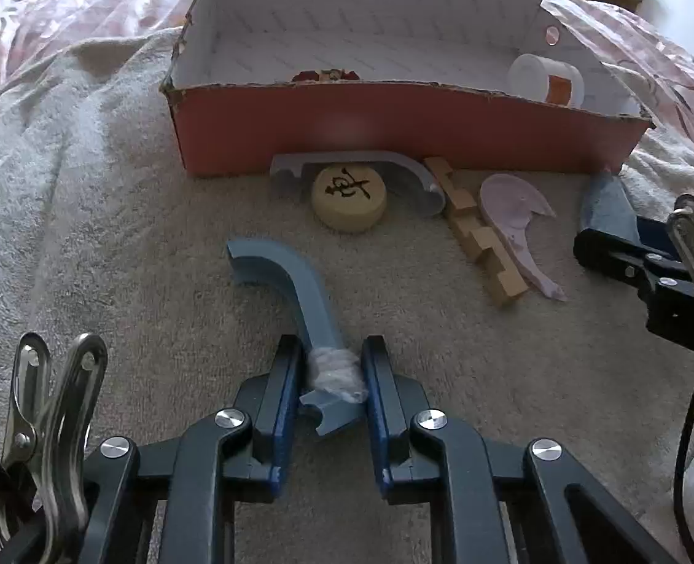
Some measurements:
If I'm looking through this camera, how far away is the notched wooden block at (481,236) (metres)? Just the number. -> 0.147
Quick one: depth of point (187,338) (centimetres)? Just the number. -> 12.2
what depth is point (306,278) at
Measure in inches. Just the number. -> 4.8
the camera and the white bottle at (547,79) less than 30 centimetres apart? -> Yes
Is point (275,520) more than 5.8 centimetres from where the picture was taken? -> Yes
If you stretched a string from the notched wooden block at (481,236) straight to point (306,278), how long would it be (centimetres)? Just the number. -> 7.5
